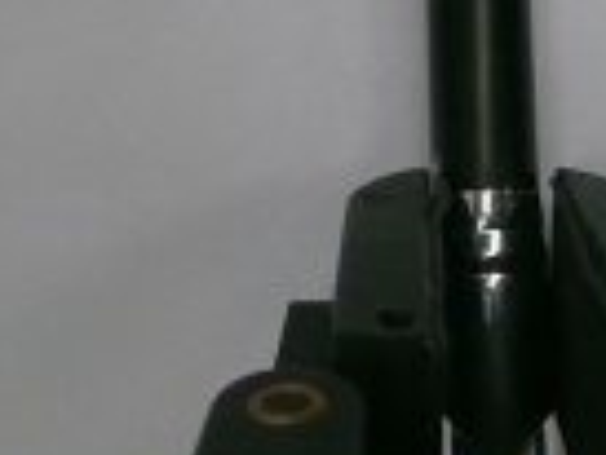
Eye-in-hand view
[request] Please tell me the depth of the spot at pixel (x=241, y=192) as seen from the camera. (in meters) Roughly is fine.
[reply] approx. 0.11 m
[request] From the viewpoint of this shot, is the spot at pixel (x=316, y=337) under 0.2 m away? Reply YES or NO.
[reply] YES
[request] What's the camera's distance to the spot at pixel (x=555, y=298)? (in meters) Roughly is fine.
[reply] approx. 0.09 m
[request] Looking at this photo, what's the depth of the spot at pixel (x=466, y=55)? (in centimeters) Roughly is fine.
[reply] approx. 9 cm
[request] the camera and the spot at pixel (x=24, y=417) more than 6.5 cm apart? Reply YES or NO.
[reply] YES
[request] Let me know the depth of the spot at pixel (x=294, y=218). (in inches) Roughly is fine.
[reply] approx. 4 in
